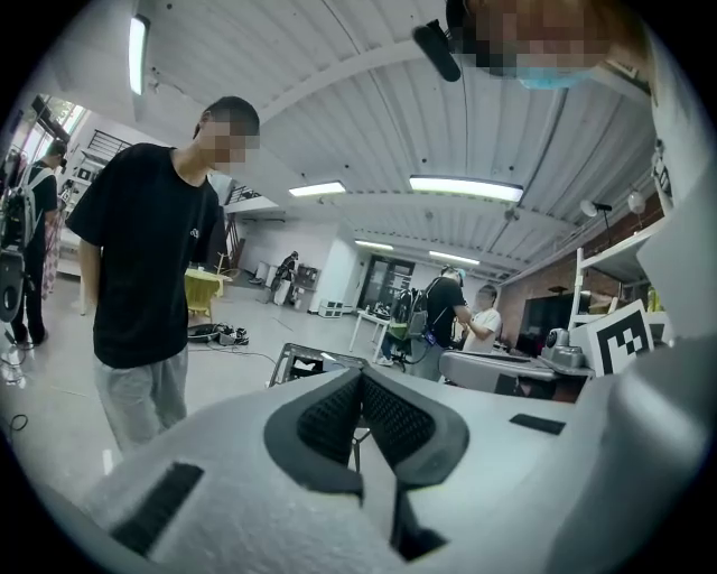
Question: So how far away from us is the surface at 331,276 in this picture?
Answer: 5.069 m

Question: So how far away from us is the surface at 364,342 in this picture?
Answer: 3.772 m

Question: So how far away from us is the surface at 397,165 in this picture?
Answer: 2.003 m

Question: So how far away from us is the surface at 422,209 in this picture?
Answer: 2.886 m

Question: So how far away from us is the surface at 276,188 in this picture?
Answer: 3.577 m

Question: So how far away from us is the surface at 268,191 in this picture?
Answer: 3.546 m

